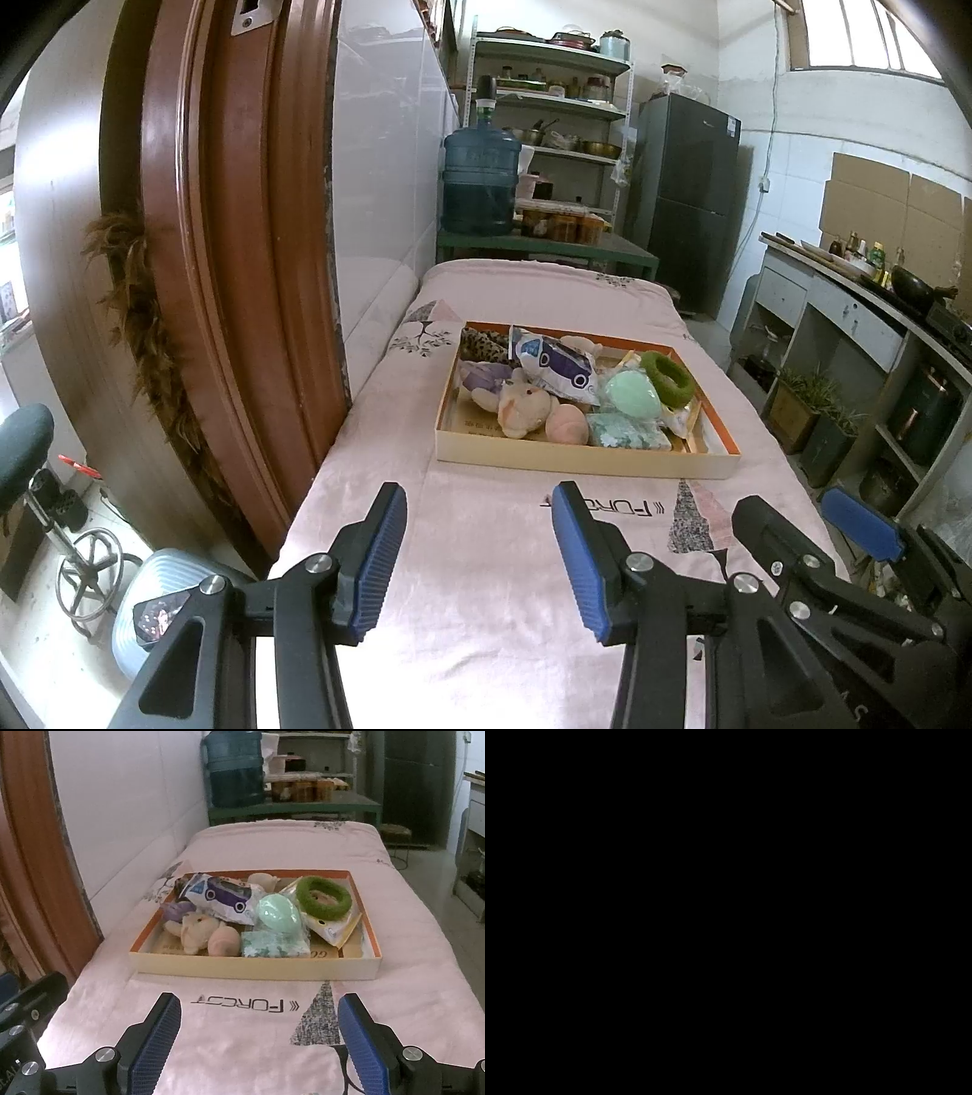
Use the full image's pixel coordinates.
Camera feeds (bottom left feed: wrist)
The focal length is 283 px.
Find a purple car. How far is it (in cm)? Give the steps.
Location: (221, 896)
Edge pixels: (215, 916), (226, 878)
Size in pixels = √((226 - 215)² + (916 - 878)²) = 40 px
Actual size ≈ 5.5 cm
Distance from the camera = focal length × actual size / size in pixels = 283 × 5.5 / 40 = 38.9 cm
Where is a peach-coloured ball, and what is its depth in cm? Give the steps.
Location: (223, 943)
Edge pixels: (208, 940), (240, 940)
Size in pixels = 240 - 208 = 32 px
Actual size ≈ 3.9 cm
Distance from the camera = focal length × actual size / size in pixels = 283 × 3.9 / 32 = 34.5 cm
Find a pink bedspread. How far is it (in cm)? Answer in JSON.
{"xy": [248, 1068], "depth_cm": 23.0}
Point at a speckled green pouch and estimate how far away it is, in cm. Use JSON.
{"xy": [274, 947], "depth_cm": 31.9}
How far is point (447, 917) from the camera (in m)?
1.293
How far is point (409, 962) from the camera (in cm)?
32.2
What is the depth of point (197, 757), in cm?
100.2
